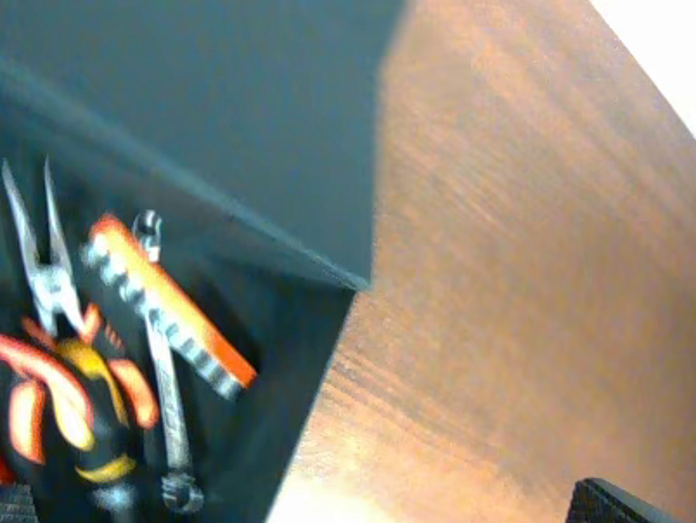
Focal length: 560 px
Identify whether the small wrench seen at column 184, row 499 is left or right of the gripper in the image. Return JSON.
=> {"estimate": "left"}
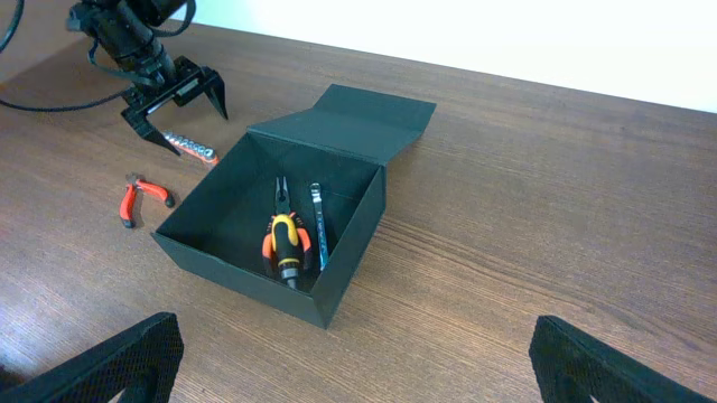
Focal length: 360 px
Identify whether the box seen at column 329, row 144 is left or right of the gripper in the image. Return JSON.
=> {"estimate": "left"}
